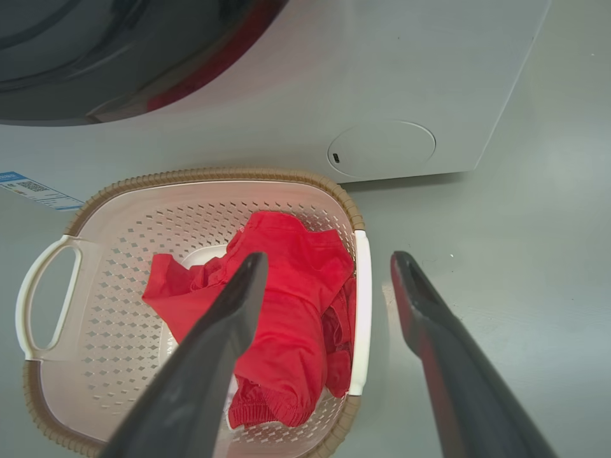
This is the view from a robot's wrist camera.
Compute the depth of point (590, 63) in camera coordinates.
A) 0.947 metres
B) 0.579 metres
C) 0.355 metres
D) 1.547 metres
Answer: C) 0.355 metres
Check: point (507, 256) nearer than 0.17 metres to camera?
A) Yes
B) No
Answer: B) No
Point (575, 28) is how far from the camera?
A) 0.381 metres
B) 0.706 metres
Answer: A) 0.381 metres
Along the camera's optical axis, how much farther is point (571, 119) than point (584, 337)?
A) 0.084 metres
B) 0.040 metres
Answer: A) 0.084 metres
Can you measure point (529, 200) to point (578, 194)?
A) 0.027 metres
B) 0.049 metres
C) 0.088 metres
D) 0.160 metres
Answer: B) 0.049 metres
